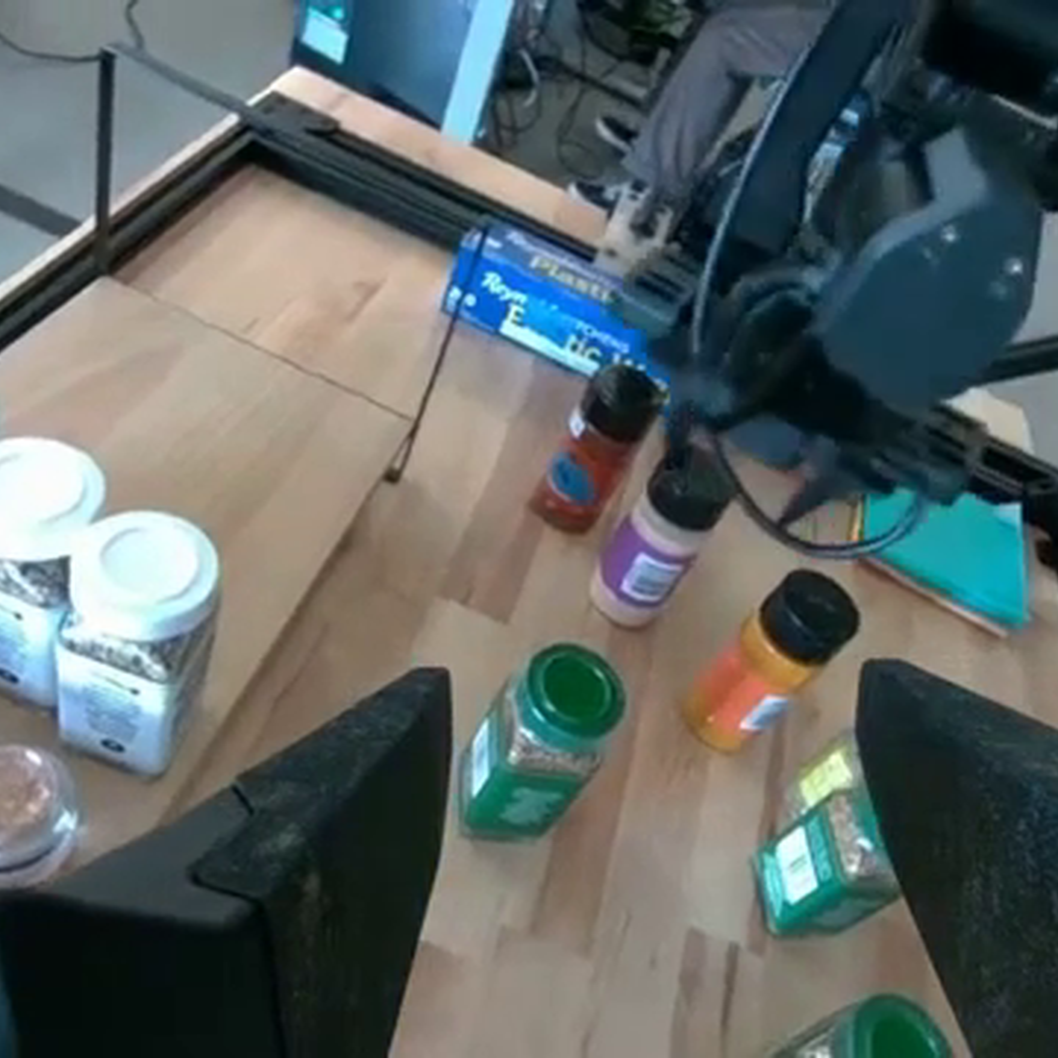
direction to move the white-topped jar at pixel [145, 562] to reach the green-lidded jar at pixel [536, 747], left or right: right
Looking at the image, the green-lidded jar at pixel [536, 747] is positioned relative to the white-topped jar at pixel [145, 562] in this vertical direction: down.
